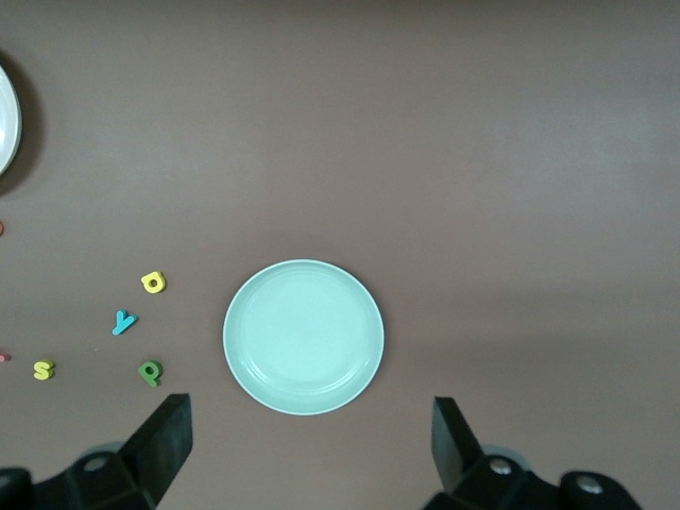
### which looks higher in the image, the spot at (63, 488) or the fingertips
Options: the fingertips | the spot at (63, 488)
the fingertips

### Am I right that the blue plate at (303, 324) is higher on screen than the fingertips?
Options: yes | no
yes

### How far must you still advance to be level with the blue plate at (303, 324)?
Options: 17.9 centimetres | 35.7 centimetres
35.7 centimetres

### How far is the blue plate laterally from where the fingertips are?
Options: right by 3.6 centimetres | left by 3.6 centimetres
left by 3.6 centimetres

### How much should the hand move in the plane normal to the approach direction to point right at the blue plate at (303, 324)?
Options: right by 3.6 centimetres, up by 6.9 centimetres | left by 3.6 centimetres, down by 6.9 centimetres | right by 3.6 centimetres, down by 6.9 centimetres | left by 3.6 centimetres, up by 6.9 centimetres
left by 3.6 centimetres, down by 6.9 centimetres

